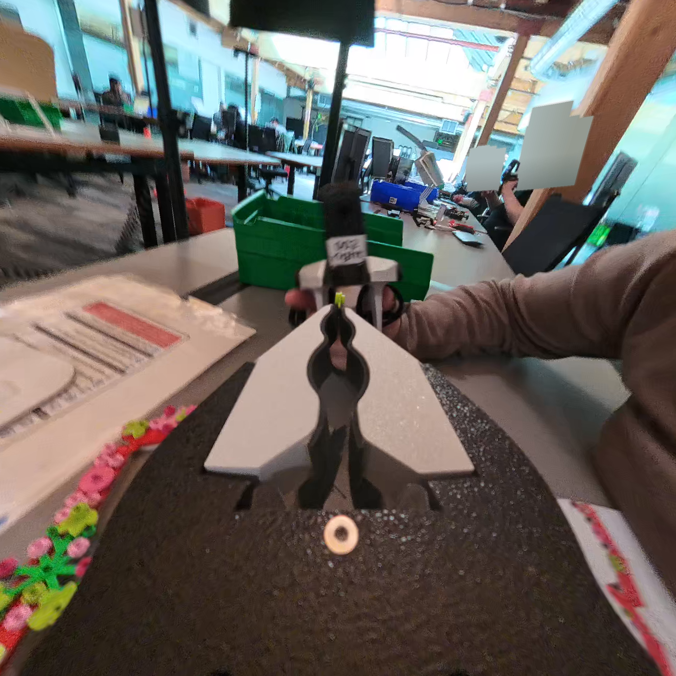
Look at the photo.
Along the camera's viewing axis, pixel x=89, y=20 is 174.8 inches out.
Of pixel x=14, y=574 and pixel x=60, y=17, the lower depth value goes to pixel x=14, y=574.
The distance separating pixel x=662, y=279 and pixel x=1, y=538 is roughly 18.6 inches.
